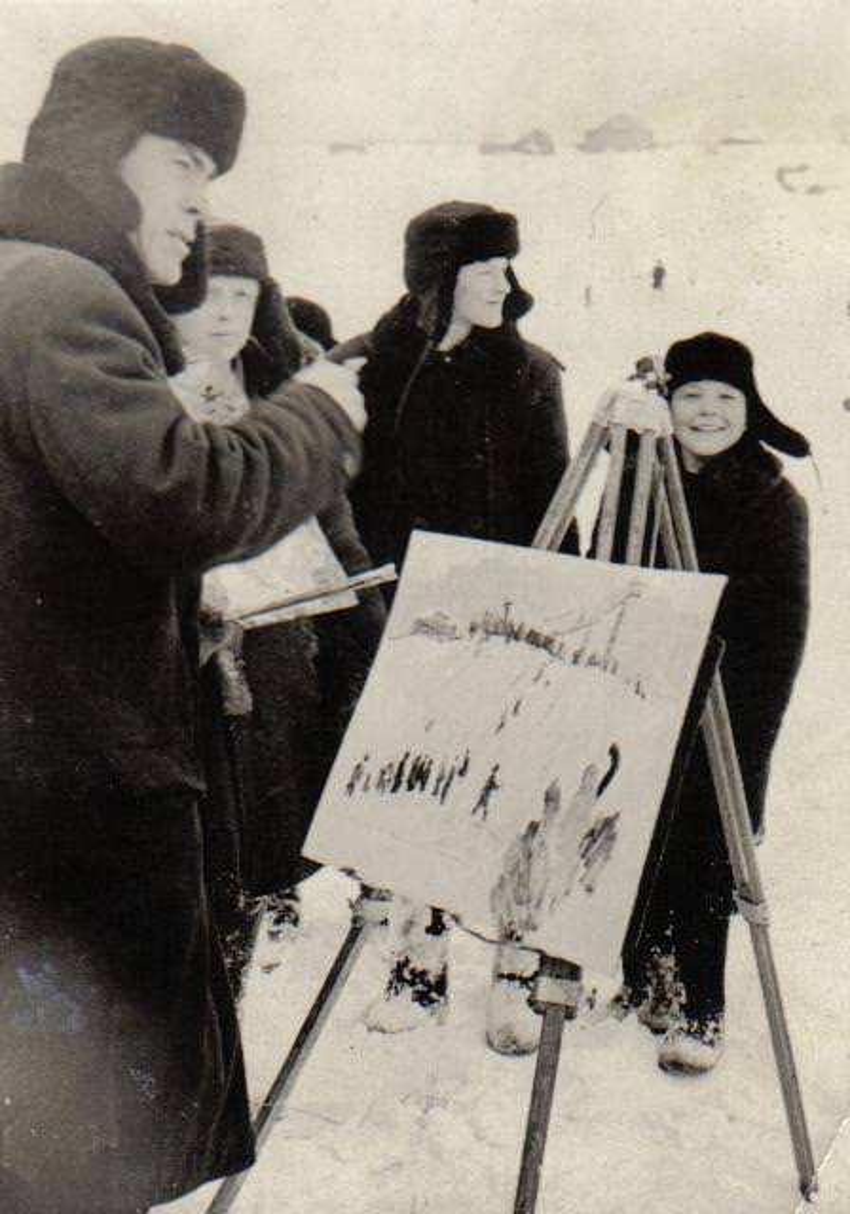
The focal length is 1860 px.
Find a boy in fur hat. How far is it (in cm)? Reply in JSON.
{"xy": [456, 480], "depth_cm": 329.7}
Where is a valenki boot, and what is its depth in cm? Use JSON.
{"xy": [414, 970], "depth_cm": 365.7}
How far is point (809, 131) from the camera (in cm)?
326.6
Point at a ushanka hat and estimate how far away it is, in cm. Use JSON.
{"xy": [128, 112], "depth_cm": 261.4}
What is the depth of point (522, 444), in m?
3.289
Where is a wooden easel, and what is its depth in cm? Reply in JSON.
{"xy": [714, 736], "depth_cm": 293.5}
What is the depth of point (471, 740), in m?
2.812
